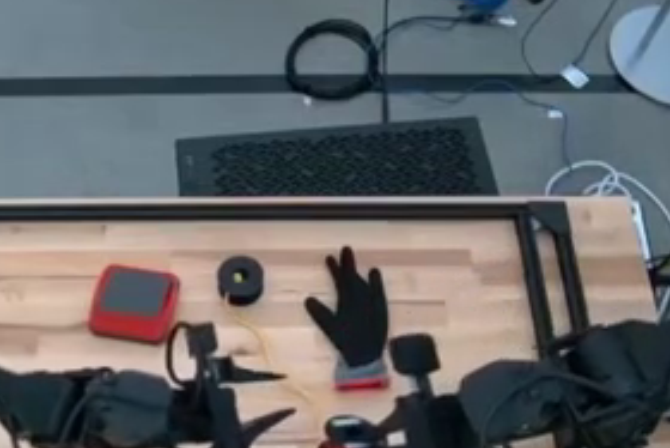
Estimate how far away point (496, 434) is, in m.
0.690
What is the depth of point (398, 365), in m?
0.734
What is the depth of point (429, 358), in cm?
75.4
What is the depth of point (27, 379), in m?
0.739
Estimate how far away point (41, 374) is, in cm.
74.6
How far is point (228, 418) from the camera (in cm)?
73.0
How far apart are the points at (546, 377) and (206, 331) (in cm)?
33.0
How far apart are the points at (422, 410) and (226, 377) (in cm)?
21.9
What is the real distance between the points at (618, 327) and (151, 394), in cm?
41.1
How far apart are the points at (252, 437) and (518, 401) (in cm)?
28.7
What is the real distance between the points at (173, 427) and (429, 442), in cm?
25.3
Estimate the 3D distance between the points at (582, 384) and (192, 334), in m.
0.371
